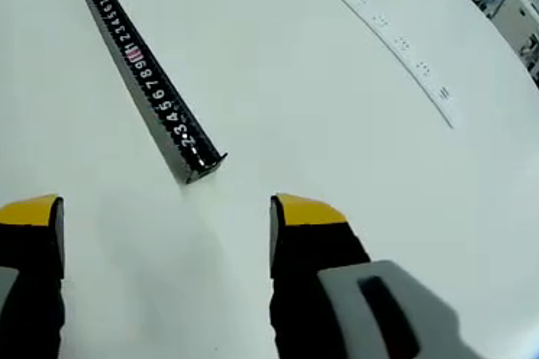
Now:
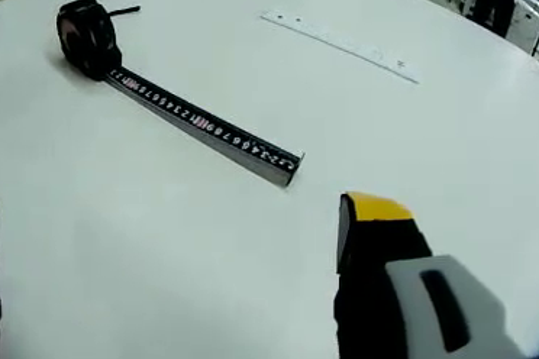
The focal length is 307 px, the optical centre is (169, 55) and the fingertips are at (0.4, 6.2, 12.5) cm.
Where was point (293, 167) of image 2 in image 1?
[207, 165]
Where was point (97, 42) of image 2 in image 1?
out of view
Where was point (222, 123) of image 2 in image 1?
[155, 66]
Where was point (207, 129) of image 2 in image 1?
[136, 66]
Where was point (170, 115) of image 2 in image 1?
[108, 33]
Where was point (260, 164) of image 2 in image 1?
[167, 142]
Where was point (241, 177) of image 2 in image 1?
[145, 145]
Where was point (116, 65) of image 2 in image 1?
out of view
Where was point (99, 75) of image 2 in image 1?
out of view
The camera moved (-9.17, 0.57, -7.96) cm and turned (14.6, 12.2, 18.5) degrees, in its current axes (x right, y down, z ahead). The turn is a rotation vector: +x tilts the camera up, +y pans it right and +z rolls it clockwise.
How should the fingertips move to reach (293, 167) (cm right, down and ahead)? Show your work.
In image 1: (207, 165)
Lens distortion: too large to triangulate
Depth by eye ≈ 23.3 cm
Right of the camera ≈ 10.5 cm
Down from the camera ≈ 9.5 cm
From the fingertips = (right, down, depth) − fingertips = (10.5, 9.5, 23.3) − (0.4, 6.2, 12.5) = (10.1, 3.3, 10.8) cm
Is that point where the fingertips would close? no
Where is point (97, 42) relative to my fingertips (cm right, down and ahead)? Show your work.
In image 1: out of view, so can't triangulate
Depth by eye ≈ 33.9 cm
Right of the camera ≈ -8.1 cm
Down from the camera ≈ -1.4 cm
From the fingertips = (right, down, depth) − fingertips = (-8.1, -1.4, 33.9) − (0.4, 6.2, 12.5) = (-8.5, -7.6, 21.4) cm
Is that point where the fingertips would close? no
